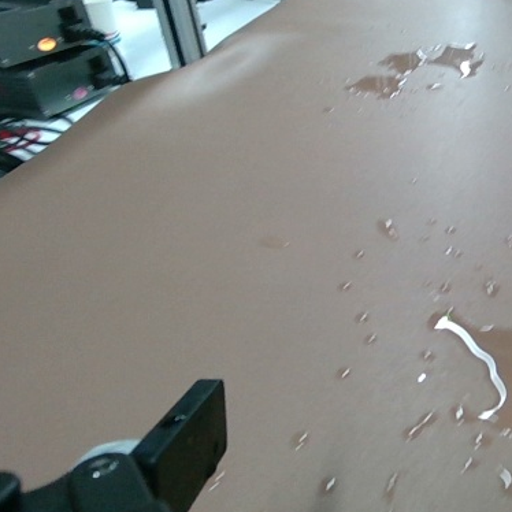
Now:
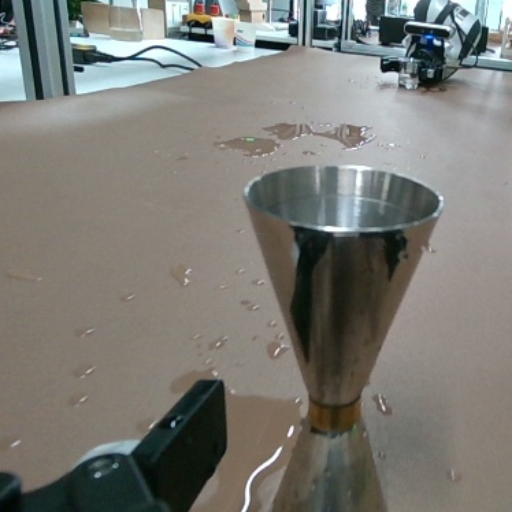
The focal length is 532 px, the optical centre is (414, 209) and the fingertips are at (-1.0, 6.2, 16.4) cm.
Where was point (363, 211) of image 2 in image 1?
out of view
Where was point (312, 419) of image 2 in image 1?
out of view
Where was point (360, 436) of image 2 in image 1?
out of view
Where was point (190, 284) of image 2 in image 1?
[399, 236]
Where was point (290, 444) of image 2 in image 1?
out of view
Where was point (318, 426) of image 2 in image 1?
out of view
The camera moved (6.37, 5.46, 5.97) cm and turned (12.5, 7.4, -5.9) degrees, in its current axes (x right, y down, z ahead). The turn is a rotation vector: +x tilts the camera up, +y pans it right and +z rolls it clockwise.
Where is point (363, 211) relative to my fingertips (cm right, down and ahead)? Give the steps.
Match in image 1: out of view, so can't triangulate
Estimated depth ~ 14.5 cm
Right of the camera = (x - centre x) * depth / focal length = (363 - 414) * 14.5 / 532 = -1.4 cm
Down from the camera = (y - centre y) * depth / focal length = (211 - 209) * 14.5 / 532 = 0.1 cm
From the fingertips = (right, down, depth) - fingertips = (-1.4, 0.1, 14.5) - (-1.0, 6.2, 16.4) = (-0.4, -6.1, -1.9) cm
Between the fingers? no
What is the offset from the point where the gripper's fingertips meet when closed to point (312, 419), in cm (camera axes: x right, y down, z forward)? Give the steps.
Match in image 1: out of view, so can't triangulate
Estimated depth ~ 15.0 cm
Right of the camera = (x - centre x) * depth / focal length = (312 - 414) * 15.0 / 532 = -2.9 cm
Down from the camera = (y - centre y) * depth / focal length = (419 - 209) * 15.0 / 532 = 5.9 cm
From the fingertips = (right, down, depth) - fingertips = (-2.9, 5.9, 15.0) - (-1.0, 6.2, 16.4) = (-1.9, -0.3, -1.4) cm
Between the fingers? yes
